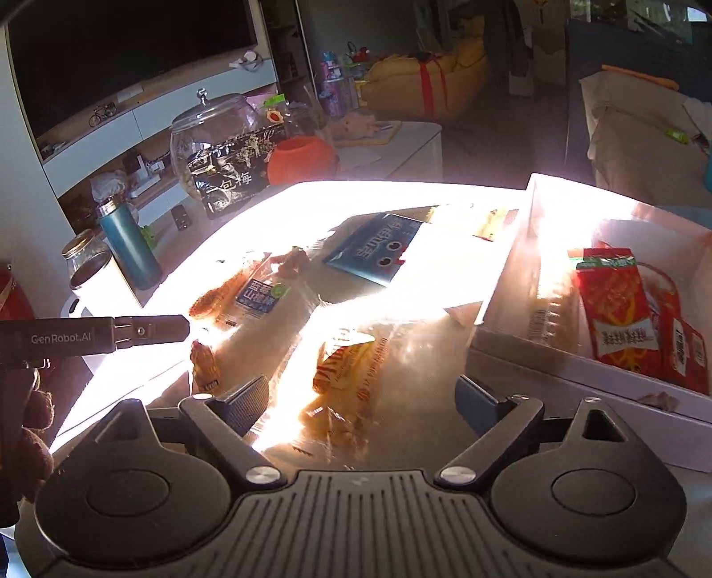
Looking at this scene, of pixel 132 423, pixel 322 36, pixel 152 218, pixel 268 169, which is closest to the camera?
pixel 132 423

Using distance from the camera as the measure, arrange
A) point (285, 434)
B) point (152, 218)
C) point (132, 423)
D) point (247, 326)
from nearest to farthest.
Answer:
point (132, 423), point (285, 434), point (247, 326), point (152, 218)

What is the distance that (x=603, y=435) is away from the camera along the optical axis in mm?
63

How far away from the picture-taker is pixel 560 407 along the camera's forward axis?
132mm

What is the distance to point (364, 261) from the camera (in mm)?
282

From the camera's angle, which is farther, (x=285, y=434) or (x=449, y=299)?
(x=449, y=299)

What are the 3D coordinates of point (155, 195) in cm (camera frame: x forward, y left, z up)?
(152.5, 115.0, 57.5)

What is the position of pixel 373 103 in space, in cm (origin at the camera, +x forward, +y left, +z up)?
(158.2, -6.3, 106.1)

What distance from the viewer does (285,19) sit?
1.86 meters

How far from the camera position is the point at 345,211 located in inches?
14.47

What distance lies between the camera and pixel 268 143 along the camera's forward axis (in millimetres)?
665

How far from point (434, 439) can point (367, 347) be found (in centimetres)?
7.3

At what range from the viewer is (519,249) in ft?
0.66

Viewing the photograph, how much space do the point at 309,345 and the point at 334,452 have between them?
8.6 centimetres

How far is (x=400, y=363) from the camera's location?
0.692ft

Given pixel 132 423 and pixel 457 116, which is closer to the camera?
pixel 132 423

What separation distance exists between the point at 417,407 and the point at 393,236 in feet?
0.54

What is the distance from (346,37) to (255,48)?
1.39 metres

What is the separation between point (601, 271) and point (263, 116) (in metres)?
0.73

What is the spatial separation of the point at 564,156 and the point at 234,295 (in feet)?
6.53

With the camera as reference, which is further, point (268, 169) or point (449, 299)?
point (268, 169)

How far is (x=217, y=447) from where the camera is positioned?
0.06m

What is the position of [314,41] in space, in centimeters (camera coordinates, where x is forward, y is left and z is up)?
(231.4, 42.7, 233.9)
